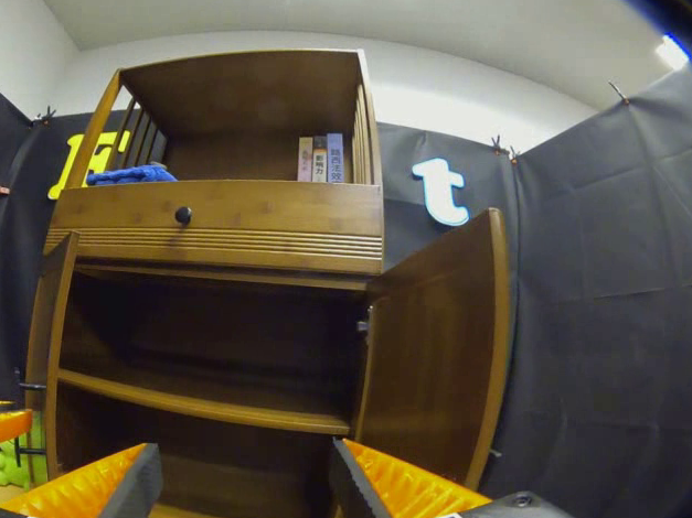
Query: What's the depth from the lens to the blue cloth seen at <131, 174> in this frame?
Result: 558mm
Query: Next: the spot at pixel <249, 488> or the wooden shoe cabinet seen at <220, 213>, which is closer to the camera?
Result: The wooden shoe cabinet seen at <220, 213>
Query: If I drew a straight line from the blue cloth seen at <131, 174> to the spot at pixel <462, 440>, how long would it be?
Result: 675mm
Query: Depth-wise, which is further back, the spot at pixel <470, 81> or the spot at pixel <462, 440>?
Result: The spot at pixel <470, 81>
